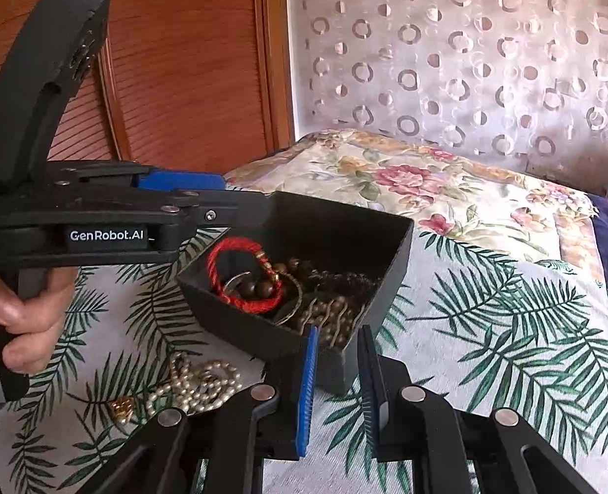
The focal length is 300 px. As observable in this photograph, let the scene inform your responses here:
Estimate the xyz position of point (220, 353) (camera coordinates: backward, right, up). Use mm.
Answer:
(-208, -62, -77)

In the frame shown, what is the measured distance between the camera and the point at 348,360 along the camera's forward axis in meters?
0.148

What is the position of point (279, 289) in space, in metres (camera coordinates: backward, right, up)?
(-0.224, -0.018, -0.031)

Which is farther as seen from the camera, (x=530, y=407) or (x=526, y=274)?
(x=526, y=274)

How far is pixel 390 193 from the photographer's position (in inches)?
36.99

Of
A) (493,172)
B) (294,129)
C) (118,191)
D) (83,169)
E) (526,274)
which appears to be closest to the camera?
(118,191)

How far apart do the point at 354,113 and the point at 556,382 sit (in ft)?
7.046

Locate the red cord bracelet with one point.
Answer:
(245,279)

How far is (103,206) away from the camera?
87 mm

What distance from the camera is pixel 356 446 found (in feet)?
0.470

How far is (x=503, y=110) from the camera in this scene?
1427mm

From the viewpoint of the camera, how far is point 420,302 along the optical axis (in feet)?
0.732

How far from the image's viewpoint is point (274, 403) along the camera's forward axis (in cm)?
7.4

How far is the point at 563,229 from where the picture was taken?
0.714 meters

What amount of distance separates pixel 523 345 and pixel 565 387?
0.049 meters

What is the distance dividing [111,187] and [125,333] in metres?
0.176

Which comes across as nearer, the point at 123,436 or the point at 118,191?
the point at 118,191

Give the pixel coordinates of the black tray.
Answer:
(387, 262)

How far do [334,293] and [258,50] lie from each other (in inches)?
49.05
